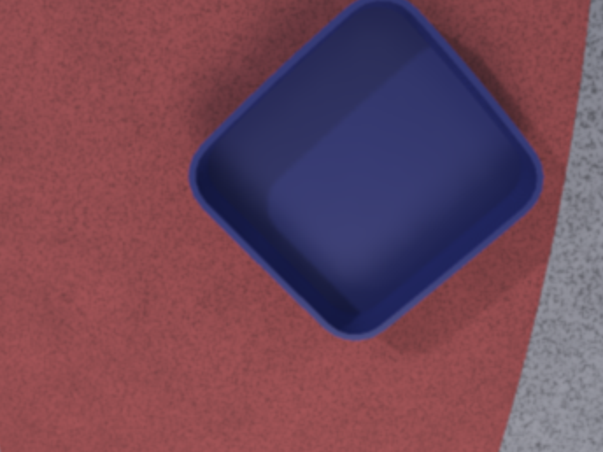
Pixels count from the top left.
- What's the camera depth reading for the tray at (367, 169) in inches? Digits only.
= 15.4
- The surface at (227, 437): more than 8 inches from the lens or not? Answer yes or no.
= Yes.
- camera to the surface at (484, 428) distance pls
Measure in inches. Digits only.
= 17.7
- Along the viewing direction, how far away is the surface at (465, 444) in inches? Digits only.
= 17.9
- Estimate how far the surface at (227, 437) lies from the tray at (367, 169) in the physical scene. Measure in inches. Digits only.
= 10.4
